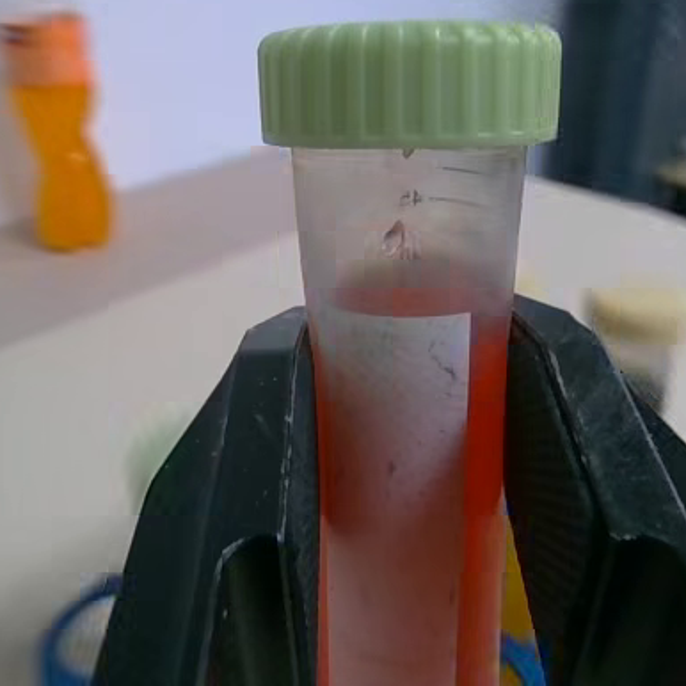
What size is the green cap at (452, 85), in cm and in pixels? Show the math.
Actual size ≈ 3.2 cm
Edge pixels: (260, 85), (558, 85)
Size in the image = 558 − 260 = 298 px
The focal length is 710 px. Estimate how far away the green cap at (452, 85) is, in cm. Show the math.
Depth = focal length × actual size ÷ size in the image = 710 × 3.2 ÷ 298 = 7.6 cm
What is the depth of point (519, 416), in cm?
7.9
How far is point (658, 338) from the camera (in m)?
0.23
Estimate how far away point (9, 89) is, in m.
0.51
